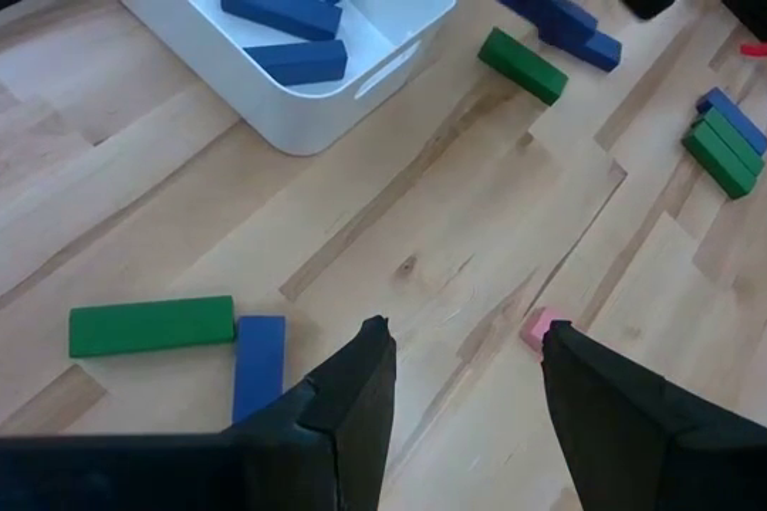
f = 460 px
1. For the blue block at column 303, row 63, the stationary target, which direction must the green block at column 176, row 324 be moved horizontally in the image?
right
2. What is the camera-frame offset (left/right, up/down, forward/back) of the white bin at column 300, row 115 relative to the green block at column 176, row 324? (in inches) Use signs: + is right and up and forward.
(+2.5, +4.3, +0.2)
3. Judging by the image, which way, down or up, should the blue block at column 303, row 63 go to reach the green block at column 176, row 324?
down
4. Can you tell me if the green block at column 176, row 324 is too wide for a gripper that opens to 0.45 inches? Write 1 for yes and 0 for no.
1
